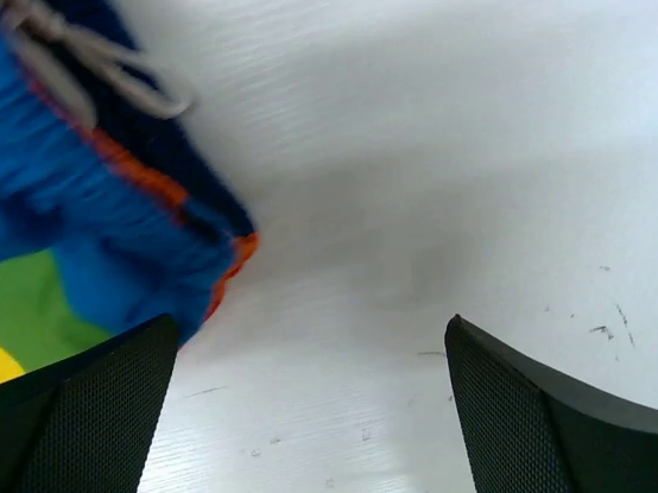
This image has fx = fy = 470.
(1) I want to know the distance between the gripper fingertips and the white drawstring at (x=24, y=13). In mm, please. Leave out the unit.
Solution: 128
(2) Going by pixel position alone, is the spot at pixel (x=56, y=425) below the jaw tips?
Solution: yes
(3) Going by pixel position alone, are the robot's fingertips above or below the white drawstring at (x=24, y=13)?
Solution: below
